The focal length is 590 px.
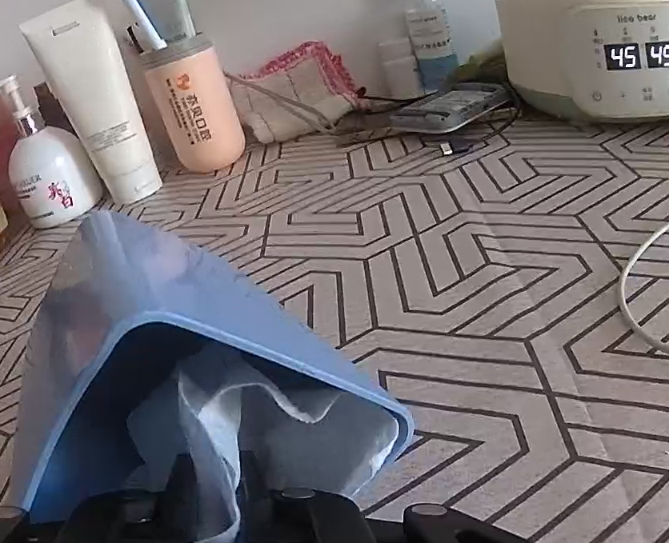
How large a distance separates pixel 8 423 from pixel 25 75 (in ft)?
1.426

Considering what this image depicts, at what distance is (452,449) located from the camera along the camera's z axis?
179mm

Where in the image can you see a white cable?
[622, 279]

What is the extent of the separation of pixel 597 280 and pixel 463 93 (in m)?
0.268

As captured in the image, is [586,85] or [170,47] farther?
[170,47]

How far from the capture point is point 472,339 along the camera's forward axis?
225mm

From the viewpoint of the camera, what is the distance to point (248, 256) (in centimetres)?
33.5

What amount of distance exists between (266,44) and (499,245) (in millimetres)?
363

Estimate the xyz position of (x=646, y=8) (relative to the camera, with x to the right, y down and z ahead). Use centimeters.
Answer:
(20.3, -16.7, 31.4)

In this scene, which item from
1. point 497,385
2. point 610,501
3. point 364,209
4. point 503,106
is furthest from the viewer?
point 503,106

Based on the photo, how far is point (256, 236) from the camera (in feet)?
1.171

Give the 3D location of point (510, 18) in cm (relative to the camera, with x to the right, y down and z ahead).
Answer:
(13.5, -18.4, 39.7)

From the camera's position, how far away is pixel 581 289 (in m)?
0.235

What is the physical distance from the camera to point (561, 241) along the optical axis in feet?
0.891

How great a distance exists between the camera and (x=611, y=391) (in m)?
0.183

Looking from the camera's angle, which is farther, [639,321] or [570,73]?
[570,73]

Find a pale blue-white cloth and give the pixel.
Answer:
[215, 420]

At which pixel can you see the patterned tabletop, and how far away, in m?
(535, 420), 0.181 m

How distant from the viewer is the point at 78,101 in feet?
1.471

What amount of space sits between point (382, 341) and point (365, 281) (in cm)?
5.1
